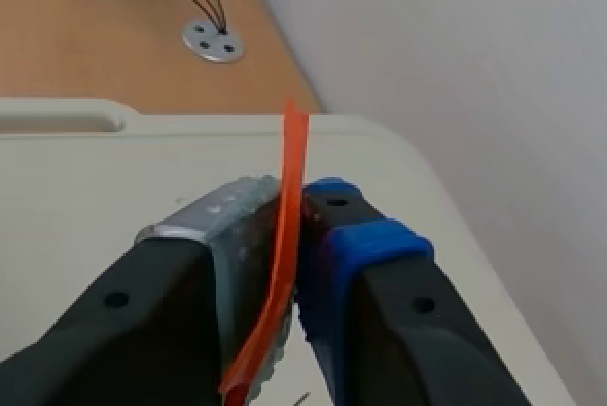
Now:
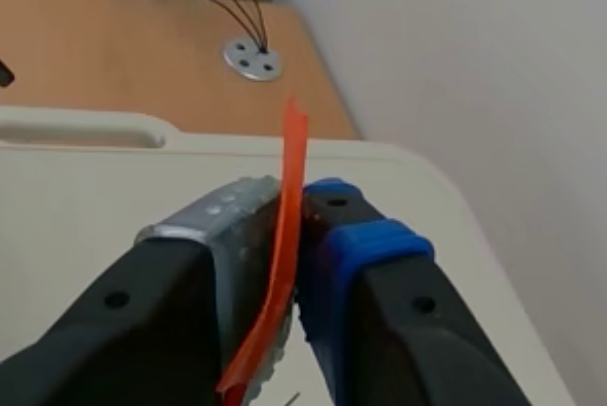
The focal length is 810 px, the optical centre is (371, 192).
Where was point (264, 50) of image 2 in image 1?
[223, 31]
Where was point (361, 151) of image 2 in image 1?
[326, 125]
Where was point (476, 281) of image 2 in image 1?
[446, 246]
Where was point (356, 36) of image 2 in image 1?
[316, 11]
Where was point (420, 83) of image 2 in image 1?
[382, 55]
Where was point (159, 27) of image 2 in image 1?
[115, 13]
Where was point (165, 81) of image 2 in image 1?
[124, 67]
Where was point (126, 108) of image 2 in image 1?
[86, 96]
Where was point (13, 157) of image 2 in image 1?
out of view
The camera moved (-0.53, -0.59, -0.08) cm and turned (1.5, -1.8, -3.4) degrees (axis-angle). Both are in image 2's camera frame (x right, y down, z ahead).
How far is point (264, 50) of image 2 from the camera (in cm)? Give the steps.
In image 1: (223, 31)
Lens distortion: small
Without the rotation = (223, 31) rotated by (-1.5, 1.8, 3.4) degrees = (259, 46)
Disparity in x = 259 - 264 = -5 px, too small to triangulate
Depth by eye ≈ 98.7 cm
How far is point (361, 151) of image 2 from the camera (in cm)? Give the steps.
In image 1: (326, 125)
Lens distortion: small
Without the rotation = (326, 125) rotated by (-1.5, 1.8, 3.4) degrees = (355, 145)
Disparity in x = 355 - 361 = -6 px, too small to triangulate
Depth by eye ≈ 59.2 cm
